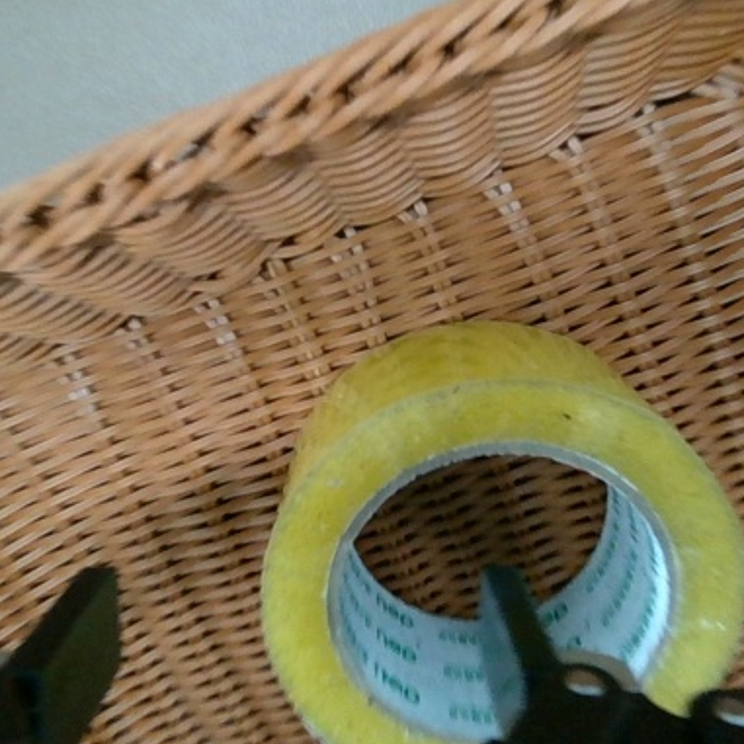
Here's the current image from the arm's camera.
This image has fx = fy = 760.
The tape located at 498,381, left or right of the fingertips, and how much (inches)?
Answer: My estimate is 1.6 inches right.
Which way, up or down in its own camera frame, should the end effector shift to point directly at the tape located at 498,381?
Answer: Should be up.
Estimate the camera's range to the tape located at 498,381. Use inches.
Answer: It's about 6.1 inches away.
